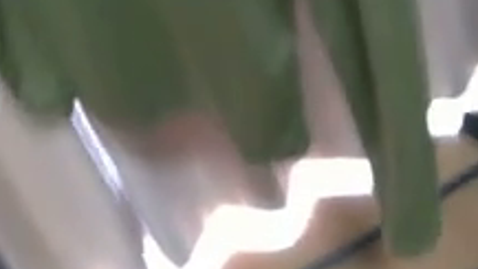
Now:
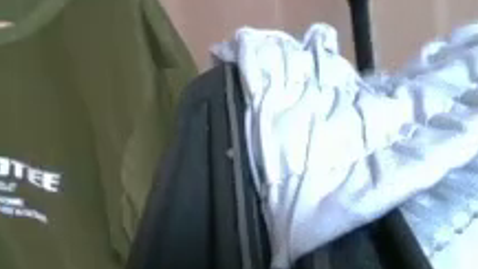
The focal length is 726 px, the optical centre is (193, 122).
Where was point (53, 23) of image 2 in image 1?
out of view
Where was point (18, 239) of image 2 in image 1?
out of view
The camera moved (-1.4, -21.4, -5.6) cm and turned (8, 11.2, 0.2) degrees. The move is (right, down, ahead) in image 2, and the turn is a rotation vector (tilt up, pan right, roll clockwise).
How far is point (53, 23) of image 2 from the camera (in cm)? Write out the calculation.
Match in image 1: out of view, so can't triangulate
Depth by eye ≈ 50.3 cm
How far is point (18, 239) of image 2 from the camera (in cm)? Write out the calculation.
Match in image 1: out of view, so can't triangulate
Depth by eye ≈ 66.3 cm
